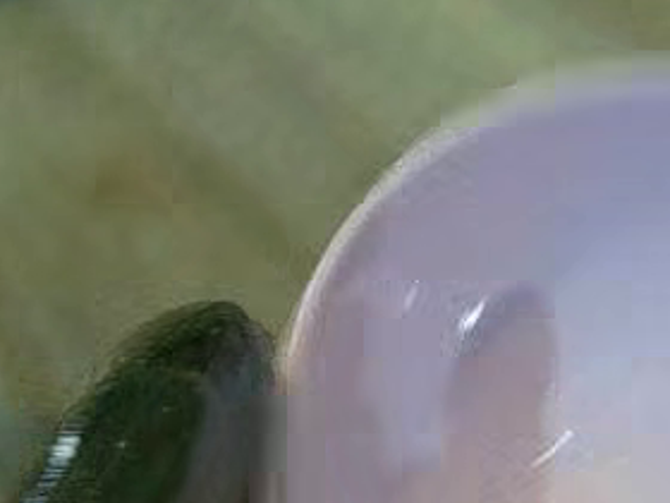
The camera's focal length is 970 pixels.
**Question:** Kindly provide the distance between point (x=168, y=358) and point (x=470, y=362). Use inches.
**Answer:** Approximately 3.5 in.

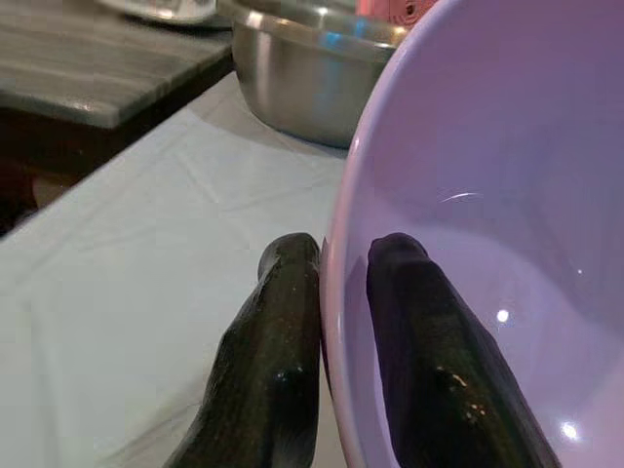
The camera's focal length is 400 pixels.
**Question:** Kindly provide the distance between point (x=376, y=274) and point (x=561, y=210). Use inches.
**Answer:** Approximately 3.4 in.

